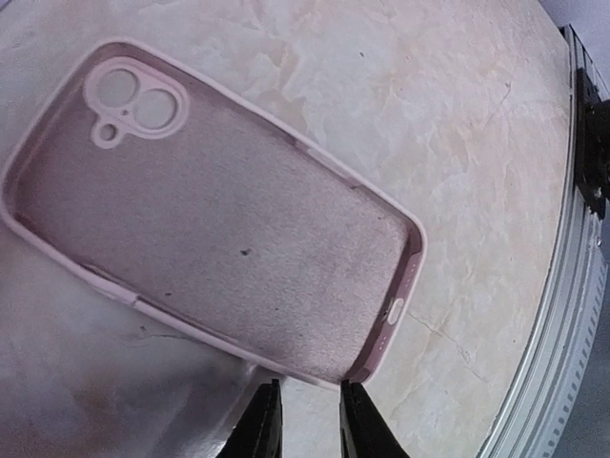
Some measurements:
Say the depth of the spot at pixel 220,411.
10.6 centimetres.
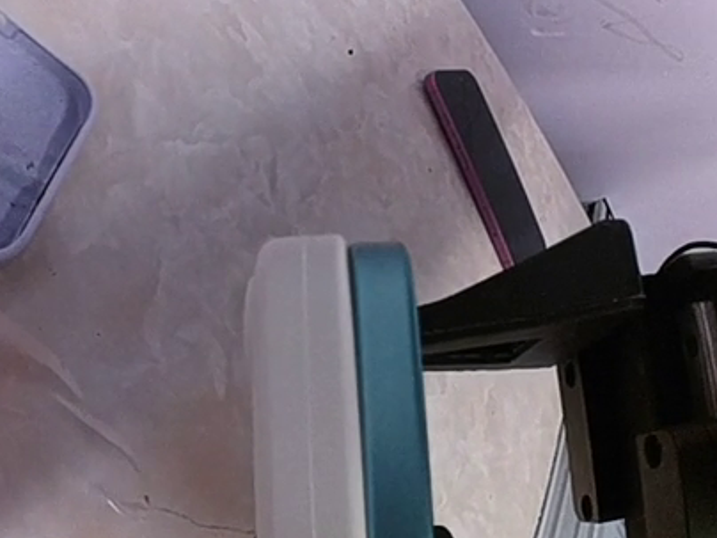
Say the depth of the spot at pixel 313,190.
27.4 centimetres.
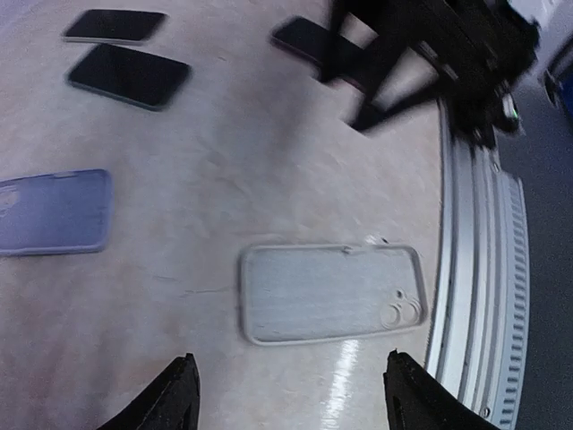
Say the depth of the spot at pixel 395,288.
24.7 centimetres.
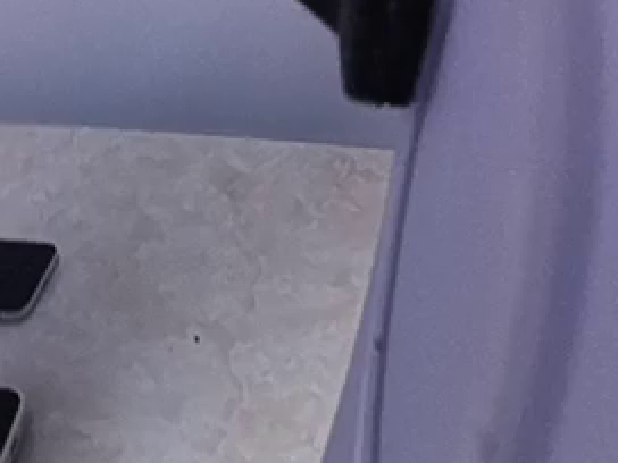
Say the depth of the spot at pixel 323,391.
40.4 centimetres.
